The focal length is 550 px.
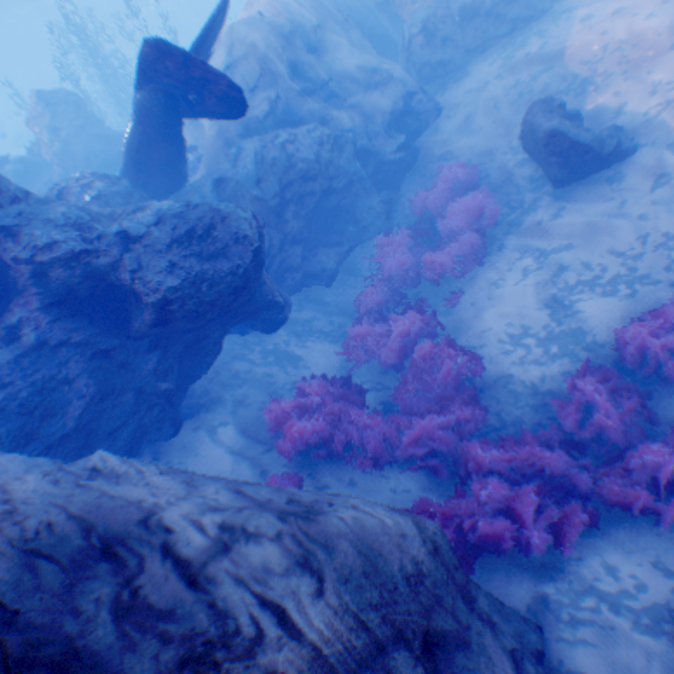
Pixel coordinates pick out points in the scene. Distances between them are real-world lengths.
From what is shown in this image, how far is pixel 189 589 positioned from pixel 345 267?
10.5 meters

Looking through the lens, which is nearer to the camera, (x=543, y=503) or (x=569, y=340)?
(x=543, y=503)

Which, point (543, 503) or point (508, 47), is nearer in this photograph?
point (543, 503)

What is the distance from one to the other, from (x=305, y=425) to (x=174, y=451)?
2.40m

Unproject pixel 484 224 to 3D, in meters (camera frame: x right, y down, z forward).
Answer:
(3.11, -2.40, 11.36)

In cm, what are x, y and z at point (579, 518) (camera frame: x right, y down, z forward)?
(256, 188, 597)

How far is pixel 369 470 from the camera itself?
785cm

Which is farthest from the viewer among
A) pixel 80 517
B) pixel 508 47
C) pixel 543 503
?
pixel 508 47

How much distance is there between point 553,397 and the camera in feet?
26.4

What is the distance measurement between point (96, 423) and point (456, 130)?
10.8m

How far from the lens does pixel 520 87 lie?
13066 millimetres

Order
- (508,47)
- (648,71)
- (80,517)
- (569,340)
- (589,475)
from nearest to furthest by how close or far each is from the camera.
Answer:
(80,517) < (589,475) < (569,340) < (648,71) < (508,47)

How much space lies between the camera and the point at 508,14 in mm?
14512

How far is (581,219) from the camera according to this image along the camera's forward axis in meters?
10.1

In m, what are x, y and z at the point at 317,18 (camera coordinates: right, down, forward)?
(-0.55, -9.40, 15.44)

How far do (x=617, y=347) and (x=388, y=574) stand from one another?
19.7ft

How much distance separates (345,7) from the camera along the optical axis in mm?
17916

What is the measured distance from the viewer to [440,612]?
13.9 ft

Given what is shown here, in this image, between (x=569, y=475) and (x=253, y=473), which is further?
(x=253, y=473)

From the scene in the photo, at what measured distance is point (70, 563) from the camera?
3316 mm

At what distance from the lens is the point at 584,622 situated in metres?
5.42

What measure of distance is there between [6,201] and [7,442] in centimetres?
332

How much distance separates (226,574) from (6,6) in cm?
5923
